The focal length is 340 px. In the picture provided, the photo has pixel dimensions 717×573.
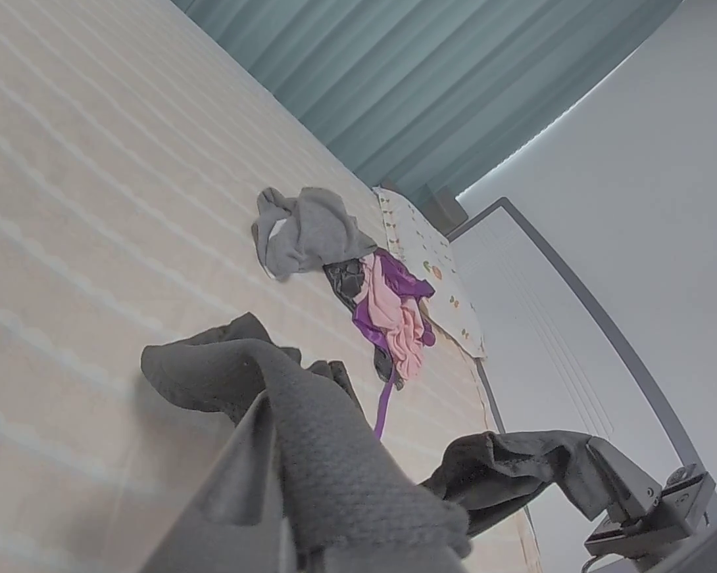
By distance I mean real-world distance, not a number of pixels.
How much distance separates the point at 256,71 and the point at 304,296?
1.376m

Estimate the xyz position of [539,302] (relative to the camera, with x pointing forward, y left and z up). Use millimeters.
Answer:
(1140, -625, -72)

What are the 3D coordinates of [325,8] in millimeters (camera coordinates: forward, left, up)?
(1215, 107, 1245)

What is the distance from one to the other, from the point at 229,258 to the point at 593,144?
1.651 meters

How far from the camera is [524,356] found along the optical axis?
107.2 cm

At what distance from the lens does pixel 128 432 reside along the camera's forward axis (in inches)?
9.65

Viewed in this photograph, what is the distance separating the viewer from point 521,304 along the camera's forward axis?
1.187 m

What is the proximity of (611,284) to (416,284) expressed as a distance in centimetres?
73.5

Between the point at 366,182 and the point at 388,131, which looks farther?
the point at 366,182

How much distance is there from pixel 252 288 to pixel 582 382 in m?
0.934

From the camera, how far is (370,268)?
0.732 meters

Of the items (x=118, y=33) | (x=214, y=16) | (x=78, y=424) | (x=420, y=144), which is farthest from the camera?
(x=420, y=144)

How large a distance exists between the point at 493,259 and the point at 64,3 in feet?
5.249

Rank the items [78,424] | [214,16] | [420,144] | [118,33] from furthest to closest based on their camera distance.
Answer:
[420,144] > [214,16] > [118,33] > [78,424]

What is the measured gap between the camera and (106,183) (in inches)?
13.13

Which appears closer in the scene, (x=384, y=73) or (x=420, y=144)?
(x=384, y=73)

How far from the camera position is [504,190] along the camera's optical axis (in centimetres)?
162.2

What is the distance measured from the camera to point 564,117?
1.564m

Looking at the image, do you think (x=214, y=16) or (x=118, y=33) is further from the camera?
(x=214, y=16)

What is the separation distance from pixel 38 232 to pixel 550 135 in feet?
6.626

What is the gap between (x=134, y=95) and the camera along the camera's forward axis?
44.9 centimetres

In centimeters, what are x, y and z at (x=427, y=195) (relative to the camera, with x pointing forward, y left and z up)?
(190.1, -40.1, 50.8)

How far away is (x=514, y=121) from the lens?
1.636m
